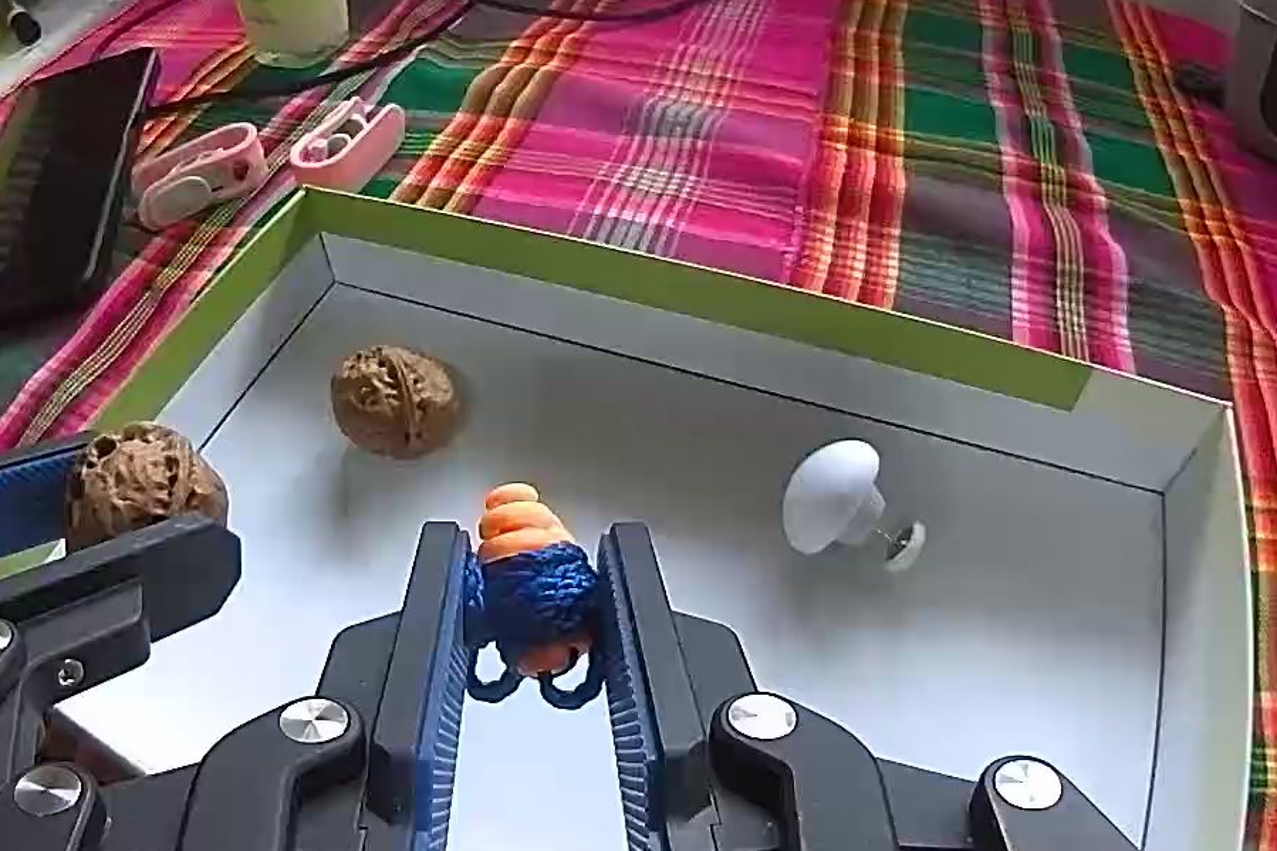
[request] If a zoomed-in crop is centered on the walnut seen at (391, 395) and I want it on the phone instead, which way do I slide the crop, right or left?
[reply] left
[request] Is the claim 'the walnut is nearer the camera than the pink clip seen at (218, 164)' false?
[reply] no
[request] For a time-of-flight sensor at the lens, would the pink clip or the walnut return its echo later? Answer the pink clip or the walnut.
[reply] the pink clip
[request] Passing an item from the spot of the walnut to the spot of the phone, which image direction does it move: left or right?
[reply] left
[request] With 12 o'clock as straight ahead, which is closer to the direction of the pink clip for a viewer in front of the camera looking back at it: 9 o'clock or 3 o'clock?
[reply] 3 o'clock
[request] If each half of the frame held a separate inventory, which half's inventory, left or right, would be missing the pink clip?
[reply] right
